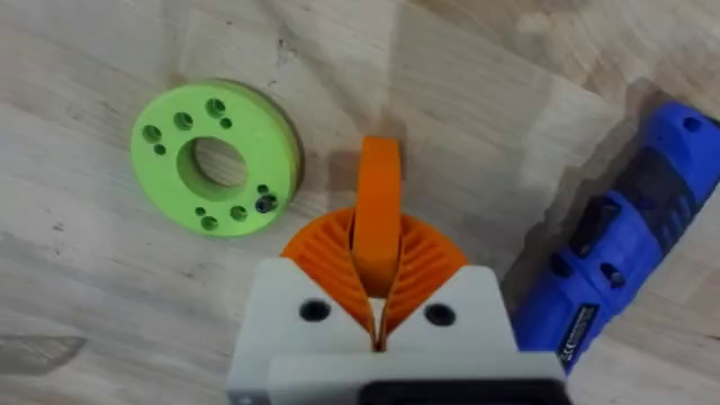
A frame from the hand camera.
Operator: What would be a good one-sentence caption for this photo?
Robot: A gripper with orange fingers hovers over a wooden surface, with a lime-green disc on the left and a blue tool on the right.
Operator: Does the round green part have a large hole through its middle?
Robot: Yes, it does.
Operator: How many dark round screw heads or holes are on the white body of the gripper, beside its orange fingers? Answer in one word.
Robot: Two
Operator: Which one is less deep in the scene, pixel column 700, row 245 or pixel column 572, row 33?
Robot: Pixel column 572, row 33
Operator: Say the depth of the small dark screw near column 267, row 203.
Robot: 22.3 centimeters
